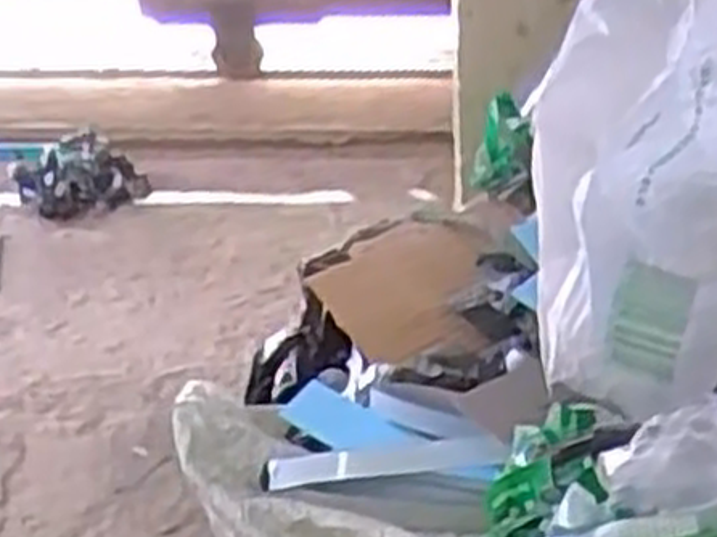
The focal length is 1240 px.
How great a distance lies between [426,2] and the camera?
1984 mm

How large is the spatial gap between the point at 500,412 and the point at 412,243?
201 millimetres

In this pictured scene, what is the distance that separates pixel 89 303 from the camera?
4.507 feet

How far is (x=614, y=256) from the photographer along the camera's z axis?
1.990ft

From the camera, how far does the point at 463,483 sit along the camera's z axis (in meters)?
0.655

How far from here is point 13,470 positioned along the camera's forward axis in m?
1.100

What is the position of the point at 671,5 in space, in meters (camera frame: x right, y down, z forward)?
(0.154, -0.129, 0.609)

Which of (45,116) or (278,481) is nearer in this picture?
(278,481)

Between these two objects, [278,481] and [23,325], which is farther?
[23,325]

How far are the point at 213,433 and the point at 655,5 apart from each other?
0.338 metres

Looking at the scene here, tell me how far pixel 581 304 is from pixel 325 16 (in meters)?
1.334

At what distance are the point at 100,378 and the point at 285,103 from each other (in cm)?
71.0

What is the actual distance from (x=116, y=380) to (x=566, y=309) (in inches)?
27.12

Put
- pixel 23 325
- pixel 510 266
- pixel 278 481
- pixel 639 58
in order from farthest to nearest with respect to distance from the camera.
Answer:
pixel 23 325 > pixel 510 266 > pixel 278 481 > pixel 639 58

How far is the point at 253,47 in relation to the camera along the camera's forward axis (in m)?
1.900

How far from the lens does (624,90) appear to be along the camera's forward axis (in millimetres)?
614

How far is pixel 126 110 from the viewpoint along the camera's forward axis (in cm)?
192.4

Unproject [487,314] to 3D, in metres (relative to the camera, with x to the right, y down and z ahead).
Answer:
(0.083, 0.029, 0.790)

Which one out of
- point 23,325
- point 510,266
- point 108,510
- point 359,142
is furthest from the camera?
point 359,142

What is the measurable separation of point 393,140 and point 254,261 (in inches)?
15.89

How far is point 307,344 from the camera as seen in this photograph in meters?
0.855

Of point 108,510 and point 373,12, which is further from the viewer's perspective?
point 373,12

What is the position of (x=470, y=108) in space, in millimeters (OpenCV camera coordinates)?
(86, -122, 957)
